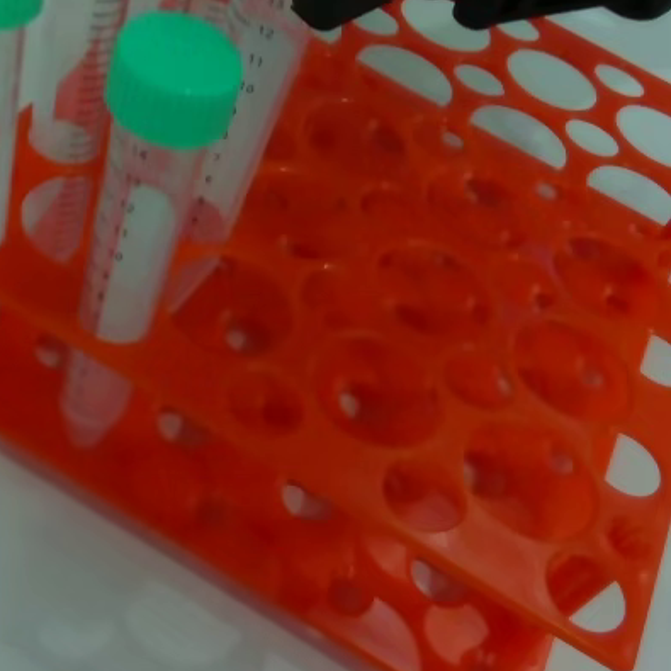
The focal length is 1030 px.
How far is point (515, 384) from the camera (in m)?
0.209
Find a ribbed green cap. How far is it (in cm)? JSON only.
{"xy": [175, 68], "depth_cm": 14.3}
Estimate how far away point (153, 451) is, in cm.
23.3
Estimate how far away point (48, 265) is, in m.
0.202
